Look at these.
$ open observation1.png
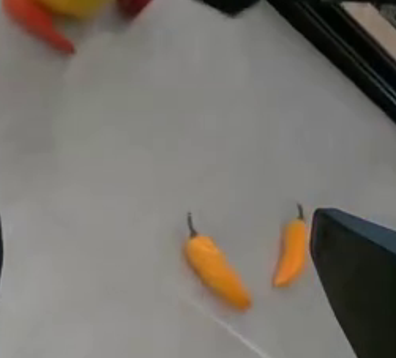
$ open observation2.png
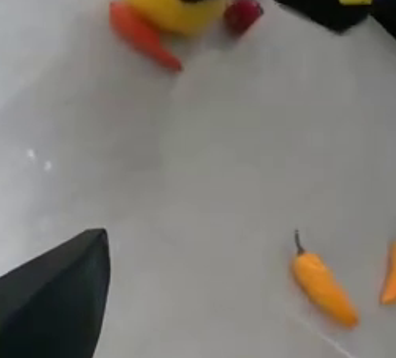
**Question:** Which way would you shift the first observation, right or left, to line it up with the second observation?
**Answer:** right

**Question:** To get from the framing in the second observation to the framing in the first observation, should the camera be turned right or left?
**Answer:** right

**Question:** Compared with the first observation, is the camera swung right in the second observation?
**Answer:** no

